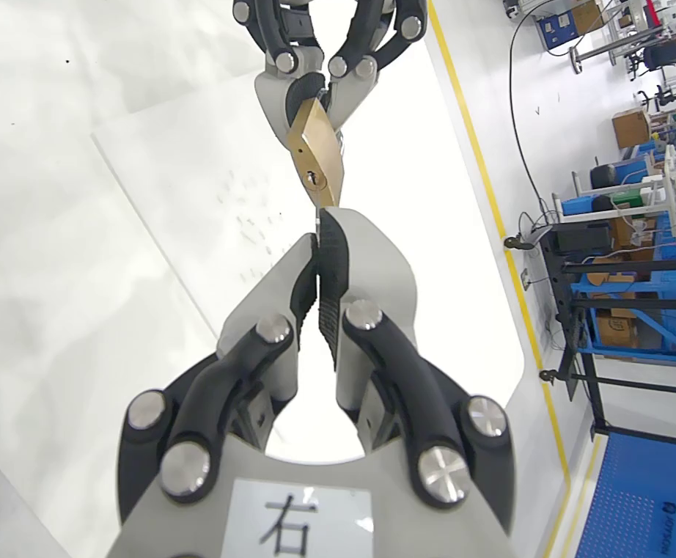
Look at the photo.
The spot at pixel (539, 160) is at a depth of 279 cm.
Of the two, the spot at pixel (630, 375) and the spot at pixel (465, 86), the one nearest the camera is the spot at pixel (465, 86).
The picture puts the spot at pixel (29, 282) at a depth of 19 cm.
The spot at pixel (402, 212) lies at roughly 42 cm from the camera.
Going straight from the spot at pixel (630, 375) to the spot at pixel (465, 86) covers 228 cm.
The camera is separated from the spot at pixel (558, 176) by 305 cm.
